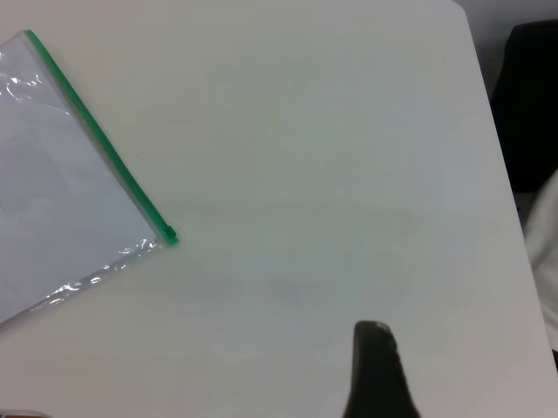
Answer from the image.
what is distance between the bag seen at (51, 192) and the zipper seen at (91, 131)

8.6 cm

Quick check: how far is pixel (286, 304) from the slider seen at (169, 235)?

13.4 cm

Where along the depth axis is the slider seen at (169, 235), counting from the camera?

52.2 cm

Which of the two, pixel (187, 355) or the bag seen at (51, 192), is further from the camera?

the bag seen at (51, 192)

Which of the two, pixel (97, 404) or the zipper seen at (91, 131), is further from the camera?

the zipper seen at (91, 131)

